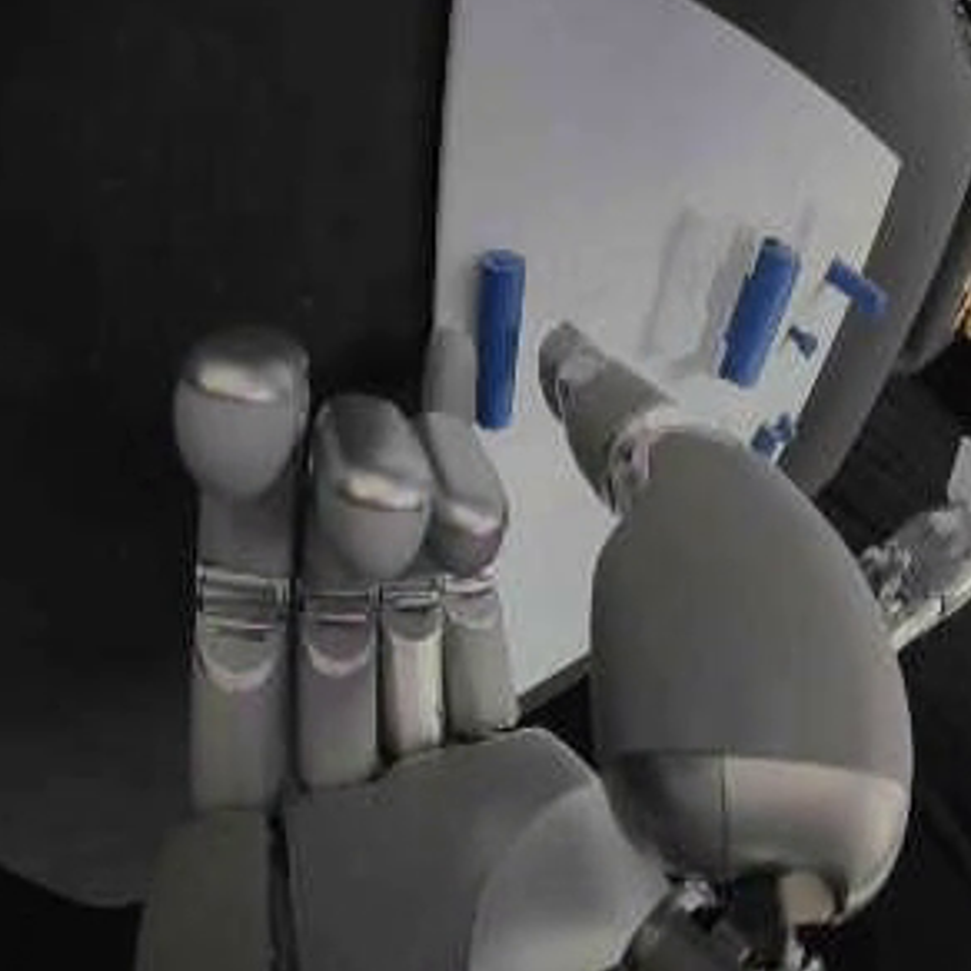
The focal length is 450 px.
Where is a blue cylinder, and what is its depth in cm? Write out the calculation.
Position in the image: (766, 294)
Opposite edges: (734, 379), (783, 245)
Size in the image = sqrt((783 - 734)^2 + (379 - 245)^2) = 143 px
Physical size: about 5.9 cm
Depth = focal length * physical size / size in the image = 450 * 5.9 / 143 = 18.6 cm
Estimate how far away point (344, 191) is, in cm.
11.0
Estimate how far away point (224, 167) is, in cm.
8.9
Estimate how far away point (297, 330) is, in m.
0.123
